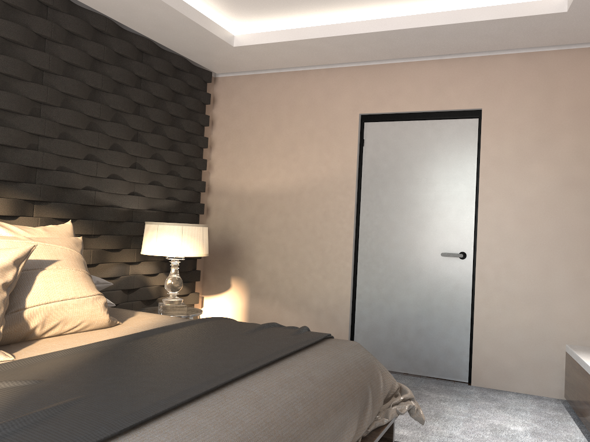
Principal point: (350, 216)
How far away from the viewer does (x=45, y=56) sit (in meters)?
3.06

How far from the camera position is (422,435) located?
2.78 metres

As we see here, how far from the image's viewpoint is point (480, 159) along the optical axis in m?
3.85

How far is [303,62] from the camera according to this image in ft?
13.9

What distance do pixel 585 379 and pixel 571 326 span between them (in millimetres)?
583

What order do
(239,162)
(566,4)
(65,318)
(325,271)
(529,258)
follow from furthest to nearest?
1. (239,162)
2. (325,271)
3. (529,258)
4. (566,4)
5. (65,318)

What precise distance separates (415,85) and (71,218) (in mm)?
2673

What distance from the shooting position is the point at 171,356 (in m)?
1.77

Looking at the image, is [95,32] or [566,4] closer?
[566,4]

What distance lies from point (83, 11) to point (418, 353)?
11.2 feet

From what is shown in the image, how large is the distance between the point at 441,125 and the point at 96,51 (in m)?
2.54

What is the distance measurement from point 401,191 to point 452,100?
81cm

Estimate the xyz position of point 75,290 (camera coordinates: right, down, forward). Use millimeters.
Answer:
(-1135, 309, 2086)

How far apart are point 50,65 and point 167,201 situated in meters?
1.34

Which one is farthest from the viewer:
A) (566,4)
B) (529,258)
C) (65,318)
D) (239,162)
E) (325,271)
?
(239,162)

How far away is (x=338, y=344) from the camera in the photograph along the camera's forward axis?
93.3 inches

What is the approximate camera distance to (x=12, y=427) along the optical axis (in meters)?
1.15

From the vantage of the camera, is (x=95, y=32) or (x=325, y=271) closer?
(x=95, y=32)

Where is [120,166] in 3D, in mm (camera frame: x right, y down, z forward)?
(-1674, -359, 3680)

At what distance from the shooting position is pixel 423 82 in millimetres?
4037

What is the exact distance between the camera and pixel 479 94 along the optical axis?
3.87m

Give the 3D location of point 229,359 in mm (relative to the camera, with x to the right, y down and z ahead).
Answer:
(-430, 509, 1788)

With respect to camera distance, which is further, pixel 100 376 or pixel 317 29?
pixel 317 29
